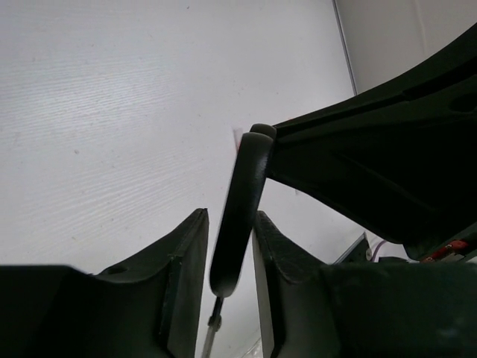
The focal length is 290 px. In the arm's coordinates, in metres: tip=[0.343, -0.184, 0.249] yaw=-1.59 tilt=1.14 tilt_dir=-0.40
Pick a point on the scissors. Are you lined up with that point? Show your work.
Scissors: pixel (237, 216)
Going straight down, the gripper lands at: (104, 216)
Error right in the image ~ -0.023 m, ignoring height (the point only appears right of the landing spot because of the viewpoint)
Error up in the image ~ -0.001 m
Image right, in the arm's axes = (cos(yaw), sin(yaw)) = (cos(-1.59), sin(-1.59)) = (-0.019, -1.000)
Image up, in the arm's axes = (-sin(yaw), cos(yaw)) = (1.000, -0.019)
Move = error right * image right + error up * image up = -0.023 * (-0.019, -1.000) + (-0.001) * (1.000, -0.019) = (-0.001, 0.023) m
Goal = tip + move = (0.343, -0.184) + (-0.001, 0.023) = (0.342, -0.161) m
Distance to move = sqrt((-0.001)**2 + 0.023**2) = 0.023 m
Lined up (within 0.02 m)? 0.023 >= 0.02, so no
